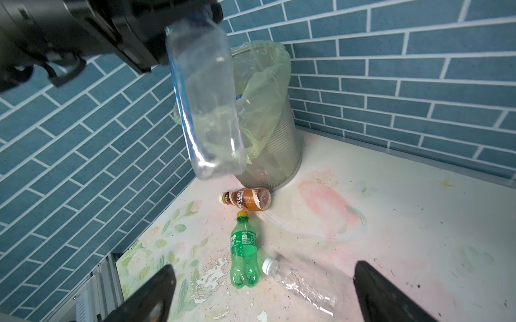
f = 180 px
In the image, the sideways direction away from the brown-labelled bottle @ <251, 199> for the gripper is right.
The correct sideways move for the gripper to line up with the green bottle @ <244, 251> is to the left.
